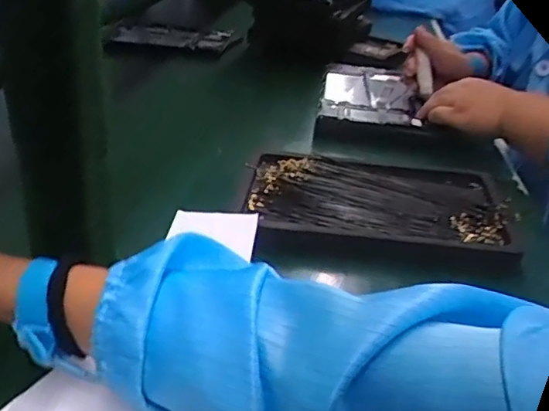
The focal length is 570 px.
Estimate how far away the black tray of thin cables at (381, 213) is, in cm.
54.2
